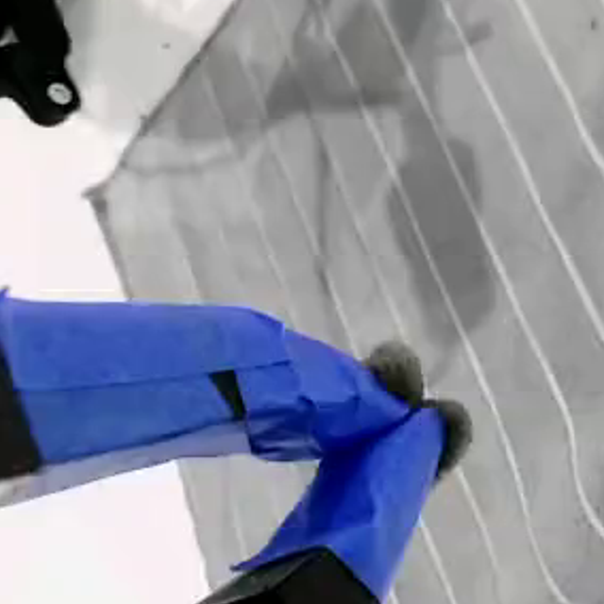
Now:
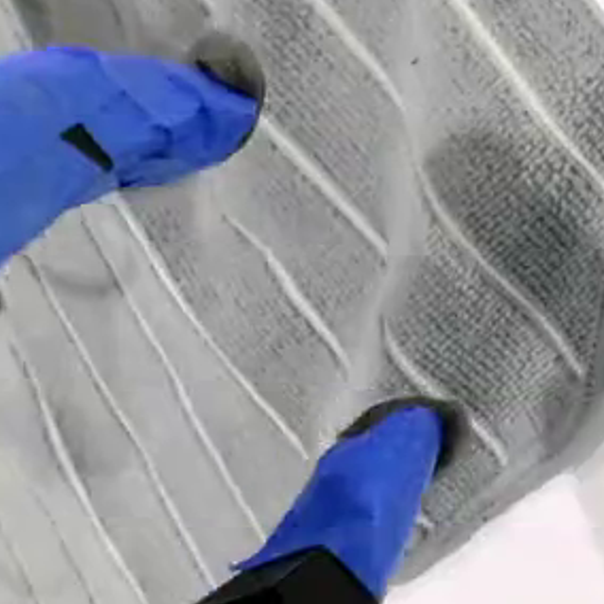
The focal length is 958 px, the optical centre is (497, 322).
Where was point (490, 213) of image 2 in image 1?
out of view
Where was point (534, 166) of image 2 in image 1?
out of view
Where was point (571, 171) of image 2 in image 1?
out of view
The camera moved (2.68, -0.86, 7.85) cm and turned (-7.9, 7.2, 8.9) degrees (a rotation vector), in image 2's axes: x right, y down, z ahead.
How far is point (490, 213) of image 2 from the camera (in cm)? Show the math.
In image 1: out of view, so can't triangulate
Estimated depth ≈ 17.3 cm
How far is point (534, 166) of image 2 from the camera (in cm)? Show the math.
In image 1: out of view, so can't triangulate
Estimated depth ≈ 16.6 cm
